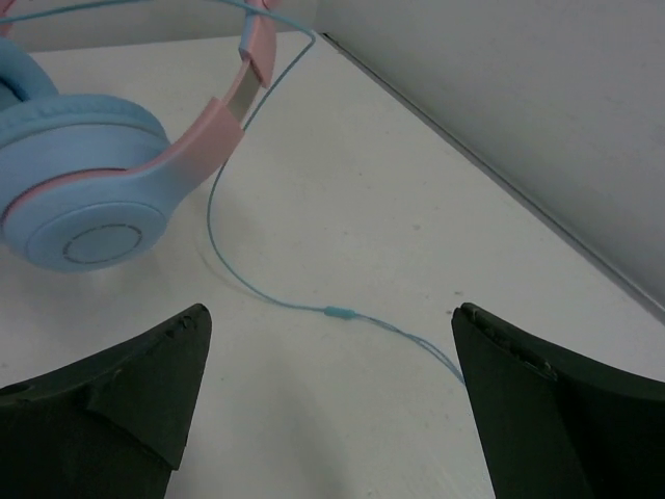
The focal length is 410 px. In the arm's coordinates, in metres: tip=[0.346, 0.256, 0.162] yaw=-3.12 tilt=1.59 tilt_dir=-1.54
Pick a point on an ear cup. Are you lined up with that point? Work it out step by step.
Ear cup: pixel (28, 119)
Going straight down, the gripper lands at: (279, 460)
Gap right in the picture ~ -0.129 m
Gap up in the picture ~ 0.072 m
Picture right, in the arm's axes = (cos(yaw), sin(yaw)) = (cos(-3.12), sin(-3.12)) = (-1.000, -0.022)
Picture up, in the arm's axes = (-sin(yaw), cos(yaw)) = (0.022, -1.000)
Move = gap right * picture right + gap up * picture up = -0.129 * (-1.000, -0.022) + 0.072 * (0.022, -1.000) = (0.131, -0.069) m
Target = tip + move = (0.346, 0.256) + (0.131, -0.069) = (0.477, 0.187) m
Length of the move = sqrt(0.131**2 + (-0.069)**2) = 0.148 m
Lined up (within 0.02 m)? 0.148 >= 0.02, so no
